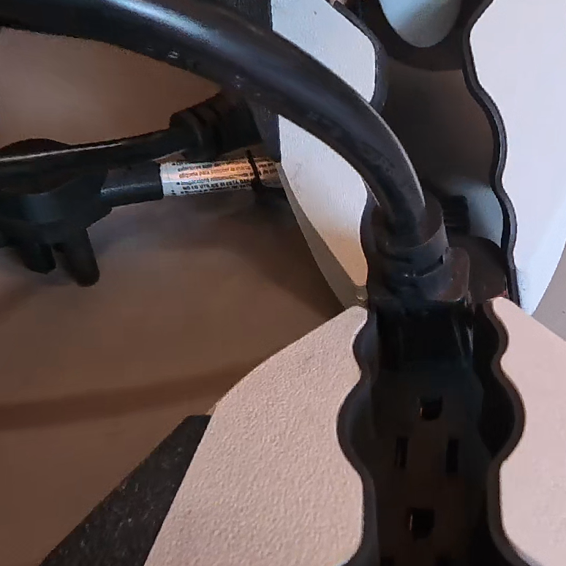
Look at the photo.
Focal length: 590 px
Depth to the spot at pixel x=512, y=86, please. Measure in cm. The range from the camera to the spot at pixel x=512, y=86 is 14.8 cm.
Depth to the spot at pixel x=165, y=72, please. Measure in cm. The range from the camera to the spot at pixel x=165, y=72 is 29.9 cm.
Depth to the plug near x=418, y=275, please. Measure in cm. The range from the camera to the plug near x=418, y=275 is 11.7 cm.
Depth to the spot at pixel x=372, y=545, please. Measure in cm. The range from the camera to the spot at pixel x=372, y=545 is 6.9 cm.
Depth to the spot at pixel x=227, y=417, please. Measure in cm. The range from the camera to the spot at pixel x=227, y=417 is 9.5 cm.
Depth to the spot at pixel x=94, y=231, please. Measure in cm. The range from the camera to the spot at pixel x=94, y=231 is 25.2 cm.
